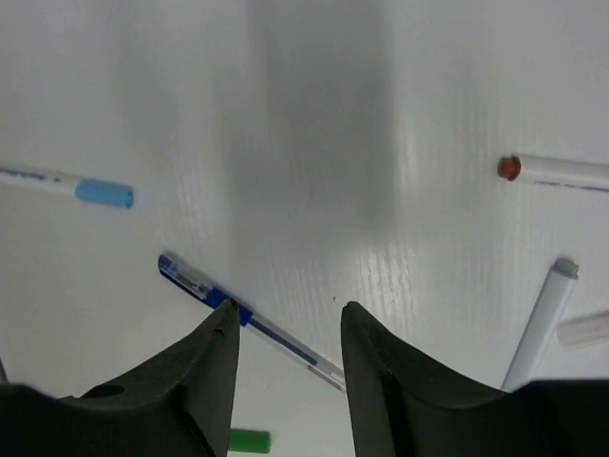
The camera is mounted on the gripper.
Q1. Tapping the blue pen at (187, 278) on its right edge sends it which way, toward the centre or away from the centre of the image?
A1. Away from the centre.

Q2. To close the horizontal gap between the blue pen at (187, 278) and the gripper by moving only the gripper, should it be shifted right or left?
A2. Left.

